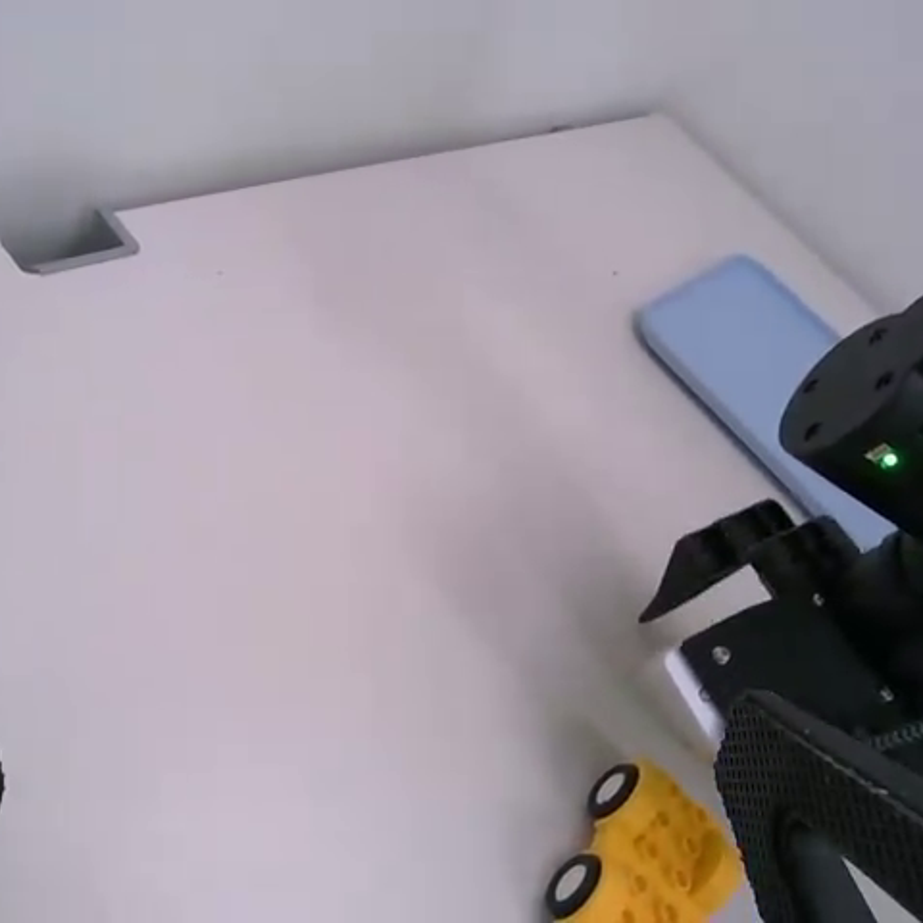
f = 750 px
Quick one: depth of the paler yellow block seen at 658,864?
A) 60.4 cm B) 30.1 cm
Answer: B)
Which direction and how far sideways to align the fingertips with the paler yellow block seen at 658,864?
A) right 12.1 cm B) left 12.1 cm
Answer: A)
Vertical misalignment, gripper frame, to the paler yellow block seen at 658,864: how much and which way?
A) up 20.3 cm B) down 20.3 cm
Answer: B)
